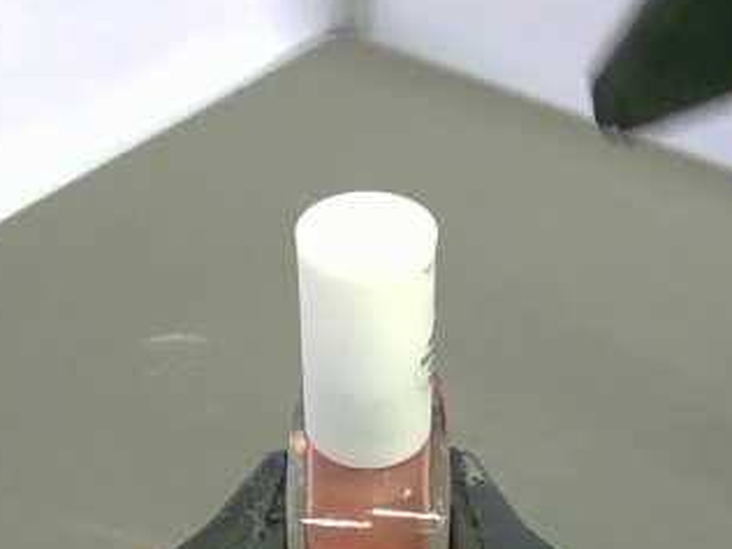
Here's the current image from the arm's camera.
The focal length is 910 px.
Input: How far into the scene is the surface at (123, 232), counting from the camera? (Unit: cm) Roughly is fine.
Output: 69 cm.
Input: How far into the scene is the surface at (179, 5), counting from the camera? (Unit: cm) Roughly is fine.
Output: 81 cm.
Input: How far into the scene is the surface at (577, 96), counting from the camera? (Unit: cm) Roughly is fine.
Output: 87 cm.
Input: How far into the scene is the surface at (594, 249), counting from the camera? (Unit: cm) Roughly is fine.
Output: 69 cm.
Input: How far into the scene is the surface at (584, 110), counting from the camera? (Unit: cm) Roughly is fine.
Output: 88 cm.
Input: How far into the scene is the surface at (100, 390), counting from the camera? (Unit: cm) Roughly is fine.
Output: 56 cm.
